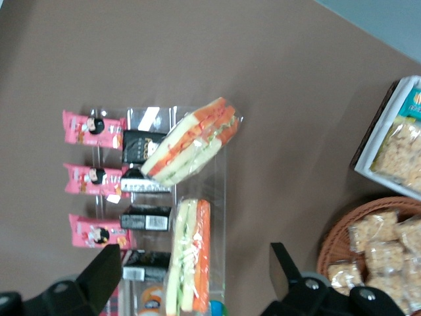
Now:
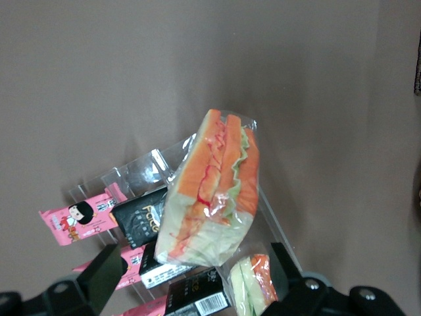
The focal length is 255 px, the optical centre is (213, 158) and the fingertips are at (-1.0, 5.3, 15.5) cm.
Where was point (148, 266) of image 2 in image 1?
[130, 176]
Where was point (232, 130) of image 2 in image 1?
[228, 113]
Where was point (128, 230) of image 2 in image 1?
[127, 148]
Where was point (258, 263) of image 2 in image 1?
[202, 206]
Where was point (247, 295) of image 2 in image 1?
[186, 219]
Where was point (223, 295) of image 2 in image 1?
[167, 220]
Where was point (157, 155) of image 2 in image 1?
[170, 110]
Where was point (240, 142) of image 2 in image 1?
[229, 120]
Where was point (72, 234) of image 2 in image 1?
[80, 137]
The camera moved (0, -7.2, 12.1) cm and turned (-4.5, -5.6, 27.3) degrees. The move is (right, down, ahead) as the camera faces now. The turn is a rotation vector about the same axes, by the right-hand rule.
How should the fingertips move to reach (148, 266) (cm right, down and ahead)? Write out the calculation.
Match in image 1: (130, 176)
Lens distortion: small
With the camera's turn undone = (130, 176) rotated by (4.5, 5.6, -27.3) degrees = (169, 186)
Disparity in y = 186 - 266 = -80 px
Pixels from centre = 186 - 158 = 28 px
Depth = (focal length · move down - pixels from centre · move ahead) / disparity = (255 · (-7.2) - 28 · 12.1) / (-80) = (-1836 - 338.8) / (-80) = -2174.8 / (-80) = 27.2 cm
Right of the camera = (x - centre x) · depth / focal length = (148 - 213) · 27.2 / 255 = -6.9 cm
Down from the camera = (y - centre y) · depth / focal length = (266 - 158) · 27.2 / 255 = 11.5 cm
Offset = (right, down, depth) - fingertips = (-6.9, 11.5, 27.2) - (-1.0, 5.3, 15.5) = (-5.9, 6.2, 11.7) cm
Between the fingers? no
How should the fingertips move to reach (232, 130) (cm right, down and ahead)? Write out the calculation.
Match in image 1: (228, 113)
Lens distortion: small
With the camera's turn undone = (228, 113) rotated by (4.5, 5.6, -27.3) degrees = (225, 85)
Disparity in y = 85 - 130 = -45 px
Pixels from centre = 85 - 158 = -73 px
Depth = (focal length · move down - pixels from centre · move ahead) / disparity = (255 · (-7.2) - (-73) · 12.1) / (-45) = (-1836 - (-883.3)) / (-45) = -952.7 / (-45) = 21.2 cm
Right of the camera = (x - centre x) · depth / focal length = (232 - 213) · 21.2 / 255 = 1.6 cm
Down from the camera = (y - centre y) · depth / focal length = (130 - 158) · 21.2 / 255 = -2.3 cm
Offset = (right, down, depth) - fingertips = (1.6, -2.3, 21.2) - (-1.0, 5.3, 15.5) = (2.6, -7.6, 5.7) cm
Between the fingers? no
